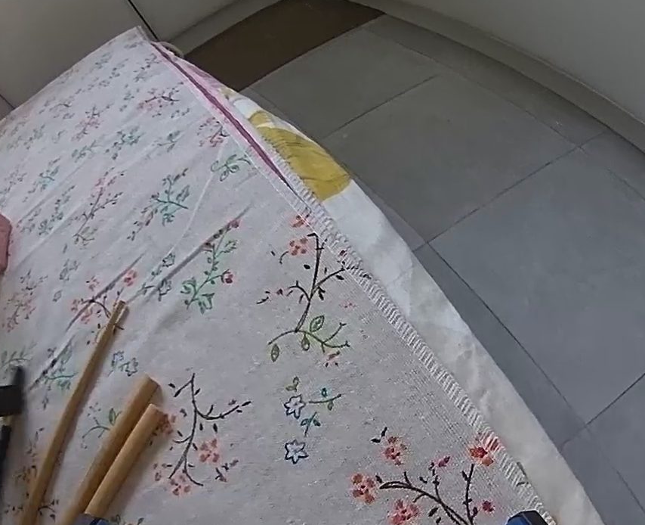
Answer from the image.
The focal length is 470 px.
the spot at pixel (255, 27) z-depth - 46.8 in.
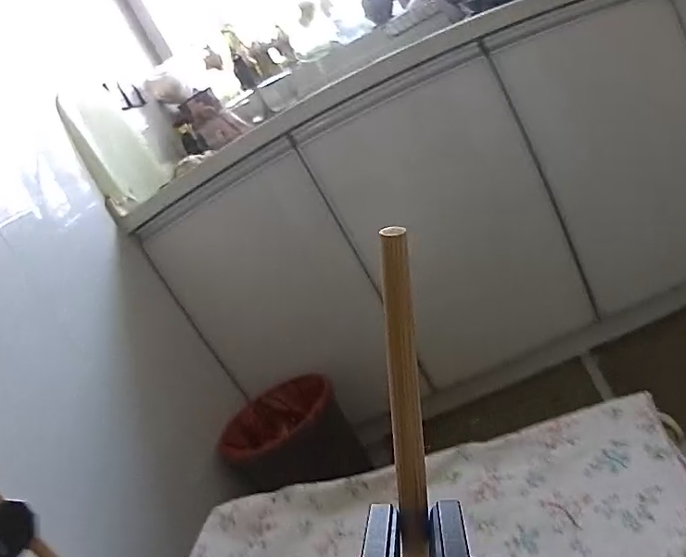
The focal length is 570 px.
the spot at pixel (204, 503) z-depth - 38.1 in.
